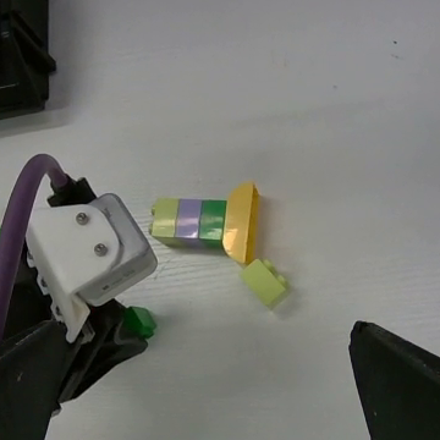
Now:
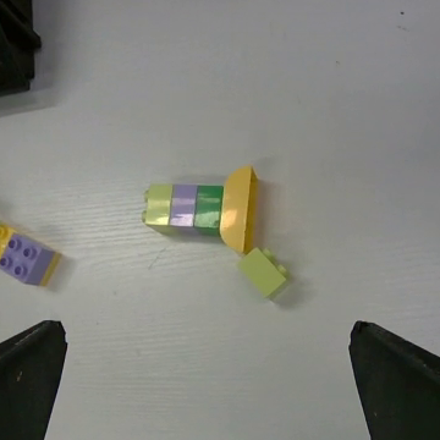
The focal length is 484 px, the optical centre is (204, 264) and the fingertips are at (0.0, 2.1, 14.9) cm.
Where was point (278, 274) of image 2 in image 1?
[278, 284]
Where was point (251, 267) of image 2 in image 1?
[252, 277]
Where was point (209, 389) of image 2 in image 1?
[211, 394]
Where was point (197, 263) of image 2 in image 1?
[200, 274]
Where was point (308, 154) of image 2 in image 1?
[307, 172]
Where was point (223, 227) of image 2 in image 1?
[225, 240]
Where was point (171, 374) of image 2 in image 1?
[174, 380]
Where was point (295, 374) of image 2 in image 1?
[294, 381]
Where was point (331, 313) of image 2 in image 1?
[329, 322]
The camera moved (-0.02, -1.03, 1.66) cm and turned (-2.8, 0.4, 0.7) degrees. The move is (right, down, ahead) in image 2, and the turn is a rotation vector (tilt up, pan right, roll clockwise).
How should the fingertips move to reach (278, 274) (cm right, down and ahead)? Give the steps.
Match in image 1: (278, 284)
Lens distortion: small
Without the rotation = (278, 284) rotated by (2.8, -0.4, -0.7) degrees = (275, 259)
Disparity in y = 259 - 274 = -15 px
Pixels from centre = 259 - 264 = -5 px
Depth = (focal length × move down - pixels from centre × move ahead) / disparity = (484 × (-1.03) - (-5) × 1.66) / (-15) = (-498.52 - (-8.3)) / (-15) = -490.22 / (-15) = 32.7 cm
Right of the camera = (x - centre x) × depth / focal length = (278 - 204) × 32.7 / 484 = 5.0 cm
Down from the camera = (y - centre y) × depth / focal length = (274 - 264) × 32.7 / 484 = 0.7 cm
From the fingertips = (right, down, depth) - fingertips = (5.0, 0.7, 32.7) - (0.0, 2.1, 14.9) = (5.0, -1.4, 17.8) cm
Between the fingers? no
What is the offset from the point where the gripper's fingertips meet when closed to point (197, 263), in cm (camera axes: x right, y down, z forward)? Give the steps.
Match in image 1: (200, 274)
Lens distortion: small
Without the rotation = (200, 274) rotated by (2.8, -0.4, -0.7) degrees = (197, 250)
Disparity in y = 250 - 263 = -13 px
Pixels from centre = 250 - 264 = -14 px
Depth = (focal length × move down - pixels from centre × move ahead) / disparity = (484 × (-1.03) - (-14) × 1.66) / (-13) = (-498.52 - (-23.24)) / (-13) = -475.28 / (-13) = 36.6 cm
Right of the camera = (x - centre x) × depth / focal length = (197 - 204) × 36.6 / 484 = -0.5 cm
Down from the camera = (y - centre y) × depth / focal length = (263 - 264) × 36.6 / 484 = -0.1 cm
From the fingertips = (right, down, depth) - fingertips = (-0.5, -0.1, 36.6) - (0.0, 2.1, 14.9) = (-0.5, -2.2, 21.7) cm
Between the fingers? no
